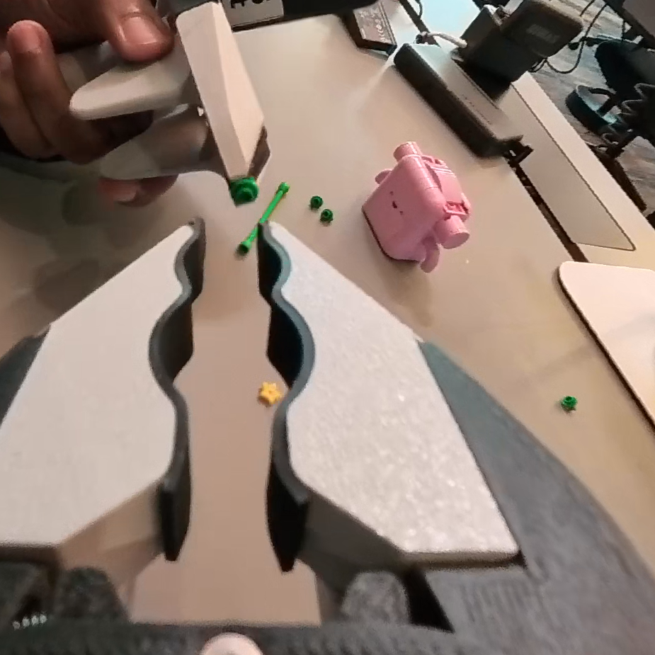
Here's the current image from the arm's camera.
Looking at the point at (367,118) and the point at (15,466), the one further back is the point at (367,118).
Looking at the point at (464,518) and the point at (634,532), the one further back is the point at (634,532).
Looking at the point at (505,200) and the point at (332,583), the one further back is the point at (505,200).
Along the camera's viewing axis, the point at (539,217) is 51 centimetres out.
